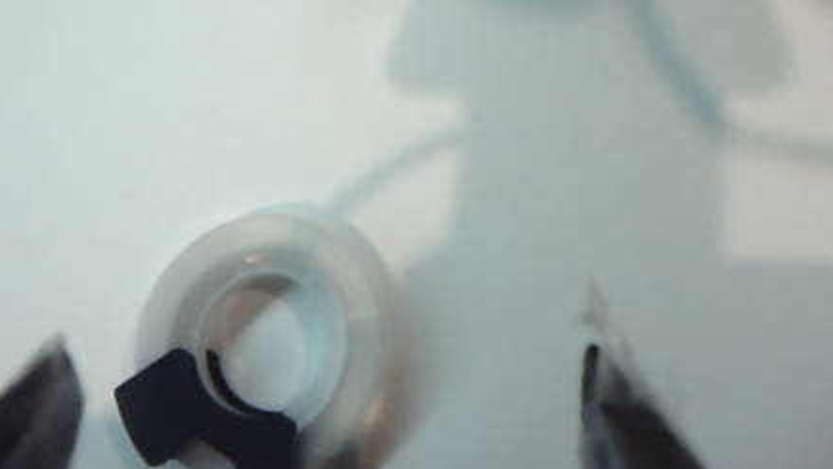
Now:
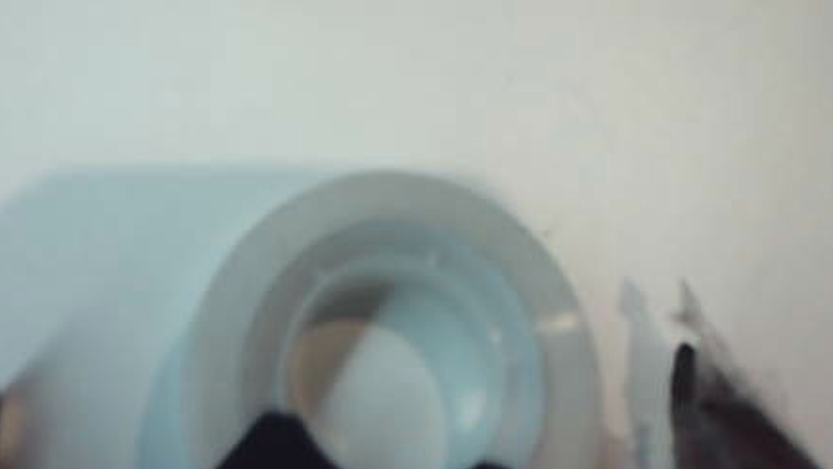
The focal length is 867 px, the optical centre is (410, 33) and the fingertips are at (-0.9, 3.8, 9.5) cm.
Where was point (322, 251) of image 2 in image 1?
[240, 256]
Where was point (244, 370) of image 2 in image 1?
[177, 319]
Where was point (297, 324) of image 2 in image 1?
[222, 293]
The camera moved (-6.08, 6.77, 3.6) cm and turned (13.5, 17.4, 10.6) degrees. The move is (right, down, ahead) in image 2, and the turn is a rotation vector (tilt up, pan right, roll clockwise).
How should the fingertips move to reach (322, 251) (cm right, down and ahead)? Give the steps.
Same point in image 1: (240, 256)
Lens distortion: small
Corrected for the turn = (240, 256) rotated by (-13.5, -17.4, -10.6) degrees = (-18, 598)
Disparity in y = 598 - 251 = 347 px
Pixels from centre = 598 - 33 = 565 px
Depth = (focal length × move down - pixels from centre × move ahead) / disparity = (867 × 6.77 - 565 × 3.6) / 347 = (5869.59 - 2034) / 347 = 3835.59 / 347 = 11.1 cm
Right of the camera = (x - centre x) × depth / focal length = (322 - 410) × 11.1 / 867 = -1.1 cm
Down from the camera = (y - centre y) × depth / focal length = (251 - 33) × 11.1 / 867 = 2.8 cm
Offset = (right, down, depth) - fingertips = (-1.1, 2.8, 11.1) - (-0.9, 3.8, 9.5) = (-0.2, -1.0, 1.6) cm
If I closed now, would that point be between the fingertips? no
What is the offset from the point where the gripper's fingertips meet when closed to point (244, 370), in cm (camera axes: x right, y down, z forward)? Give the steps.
Same point in image 1: (177, 319)
Lens distortion: small
Corrected for the turn = (177, 319) rotated by (-13.5, -17.4, -10.6) degrees = (-98, 715)
Disparity in y = 715 - 370 = 345 px
Pixels from centre = 715 - 33 = 682 px
Depth = (focal length × move down - pixels from centre × move ahead) / disparity = (867 × 6.77 - 682 × 3.6) / 345 = (5869.59 - 2455.2) / 345 = 3414.39 / 345 = 9.9 cm
Right of the camera = (x - centre x) × depth / focal length = (244 - 410) × 9.9 / 867 = -1.9 cm
Down from the camera = (y - centre y) × depth / focal length = (370 - 33) × 9.9 / 867 = 3.8 cm
Offset = (right, down, depth) - fingertips = (-1.9, 3.8, 9.9) - (-0.9, 3.8, 9.5) = (-1.0, 0.0, 0.4) cm
If I closed now, would that point be between the fingertips? yes
